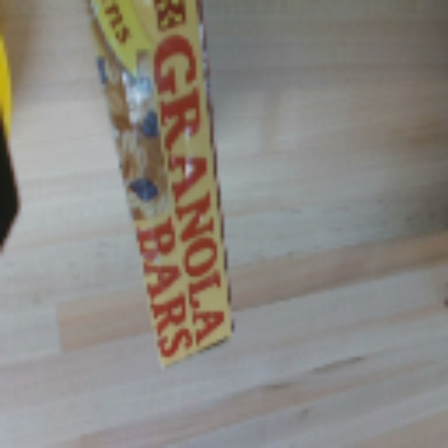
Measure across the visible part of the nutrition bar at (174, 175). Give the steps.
Physical size ≈ 3.3 cm
Opposite edges: (124, 182), (214, 171)
Apparent size = √((214 - 124)² + (182 - 171)²) = 91 px
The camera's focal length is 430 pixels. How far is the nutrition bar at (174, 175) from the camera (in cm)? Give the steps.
Depth = focal length × physical size / apparent size = 430 × 3.3 / 91 = 15.6 cm
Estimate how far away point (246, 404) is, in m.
0.422
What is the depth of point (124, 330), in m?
0.342
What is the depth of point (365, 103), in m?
0.323
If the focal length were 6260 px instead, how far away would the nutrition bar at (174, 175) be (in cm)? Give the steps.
Depth = focal length × physical size / apparent size = 6260 × 3.3 / 91 = 227.0 cm
